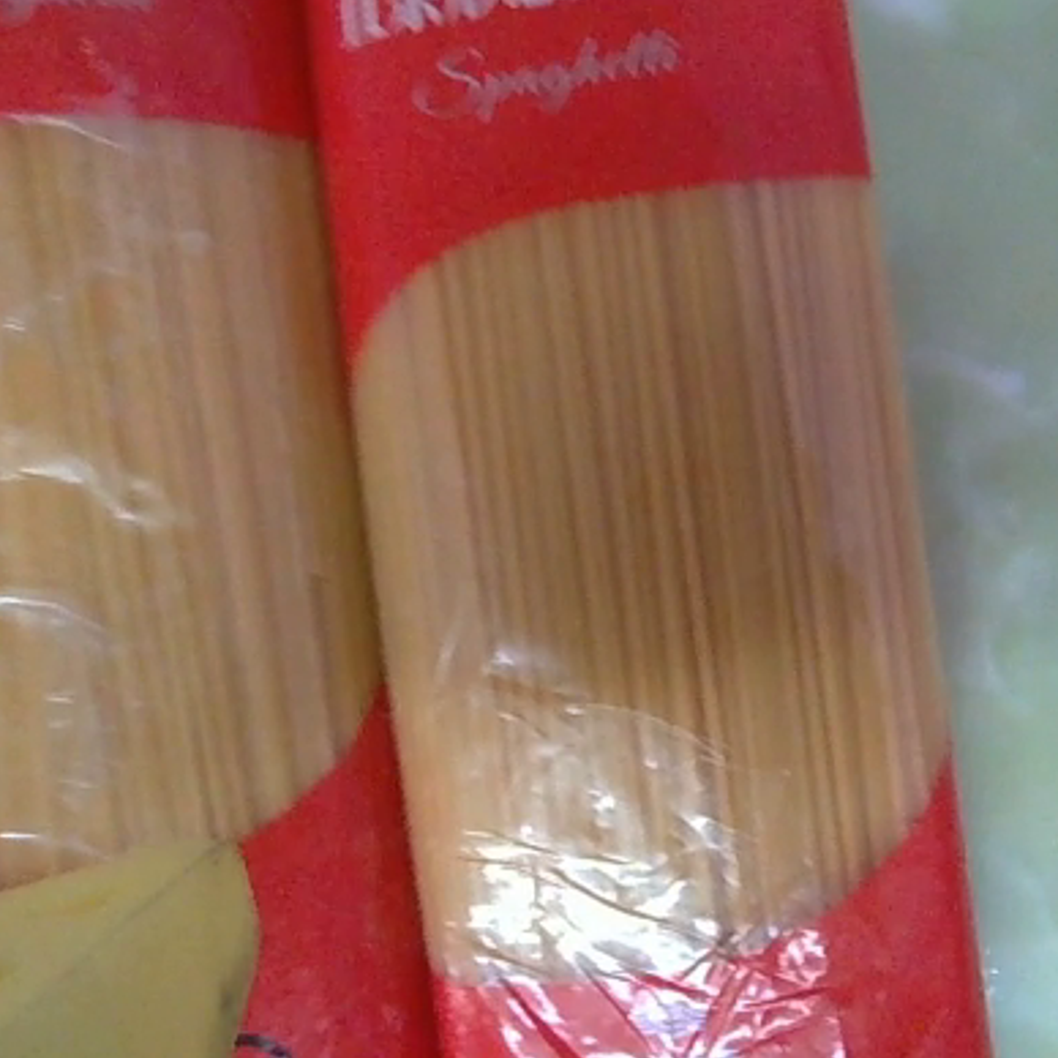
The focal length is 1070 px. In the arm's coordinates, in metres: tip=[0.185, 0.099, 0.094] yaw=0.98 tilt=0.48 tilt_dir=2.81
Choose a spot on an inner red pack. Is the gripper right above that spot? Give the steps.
Inner red pack: pixel (582, 34)
Going straight down, the gripper lands at: (744, 733)
Gap right in the picture ≈ -0.021 m
Gap up in the picture ≈ 0.101 m
Picture right, in the arm's axes = (cos(yaw), sin(yaw)) = (cos(0.98), sin(0.98)) = (0.557, 0.830)
Picture up, in the arm's axes = (-sin(yaw), cos(yaw)) = (-0.830, 0.557)
Move = gap right * picture right + gap up * picture up = -0.021 * (0.557, 0.830) + 0.101 * (-0.830, 0.557) = (-0.096, 0.039) m
Goal = tip + move = (0.185, 0.099) + (-0.096, 0.039) = (0.089, 0.138) m
Distance to move = sqrt((-0.096)^2 + 0.039^2) = 0.104 m
Lined up (within 0.02 m)? 0.104 >= 0.02, so no
